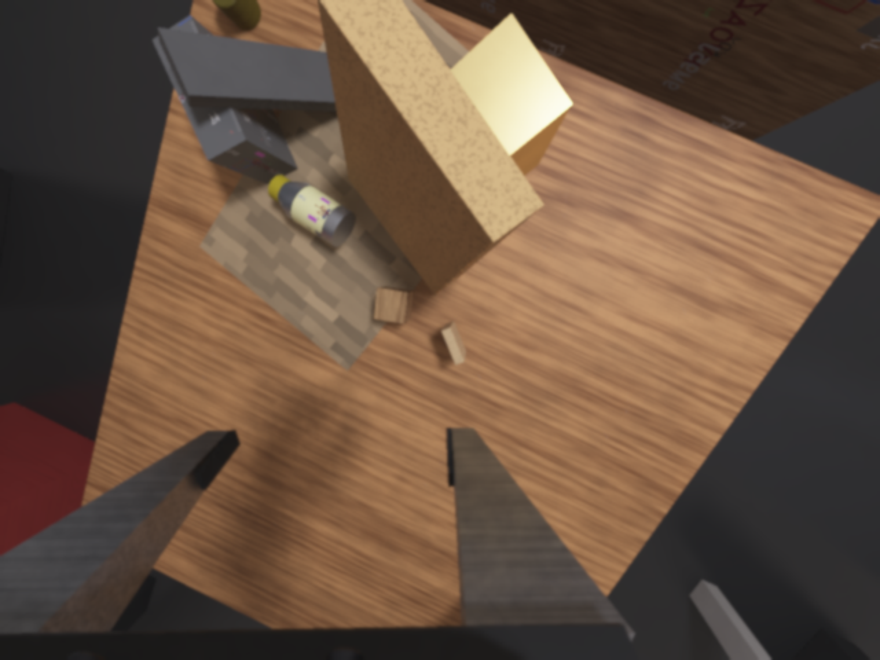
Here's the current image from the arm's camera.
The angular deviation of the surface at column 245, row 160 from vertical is 0°.
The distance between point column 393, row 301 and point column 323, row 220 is 11.9 centimetres.
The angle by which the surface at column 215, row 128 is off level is 0°.
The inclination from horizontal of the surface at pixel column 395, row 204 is 68°.
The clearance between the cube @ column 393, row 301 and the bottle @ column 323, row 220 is 7.2 centimetres.
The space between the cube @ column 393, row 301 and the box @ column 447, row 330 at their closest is 4.6 centimetres.
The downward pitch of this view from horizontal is 78°.
